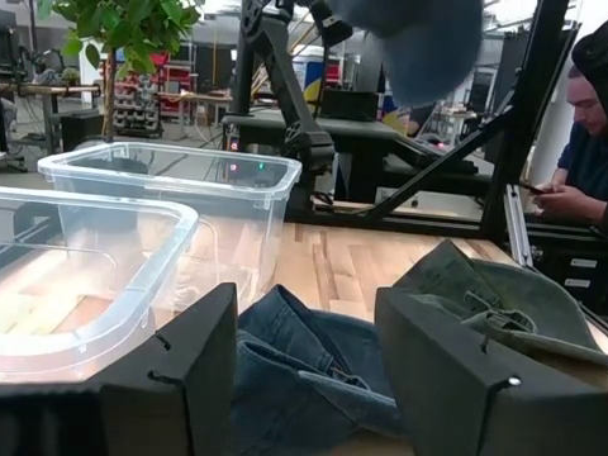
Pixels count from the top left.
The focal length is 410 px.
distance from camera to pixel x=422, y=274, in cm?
About 50.4 cm.

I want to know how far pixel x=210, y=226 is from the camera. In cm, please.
About 40.1 cm.

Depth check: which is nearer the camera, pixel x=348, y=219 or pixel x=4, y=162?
Pixel x=348, y=219.

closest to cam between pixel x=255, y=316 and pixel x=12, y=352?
Pixel x=12, y=352.

